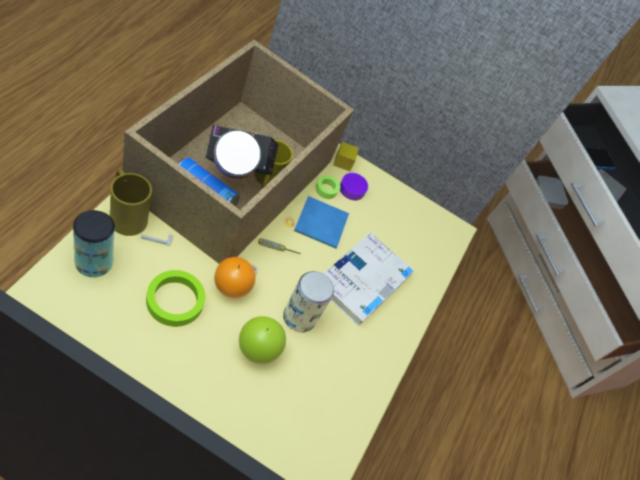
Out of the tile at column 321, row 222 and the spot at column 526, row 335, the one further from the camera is the spot at column 526, row 335.
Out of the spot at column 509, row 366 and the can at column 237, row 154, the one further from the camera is the spot at column 509, row 366.
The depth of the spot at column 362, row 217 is 1.43 meters.
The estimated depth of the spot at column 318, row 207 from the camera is 1.40 meters.
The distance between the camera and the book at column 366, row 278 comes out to 1.31 meters.
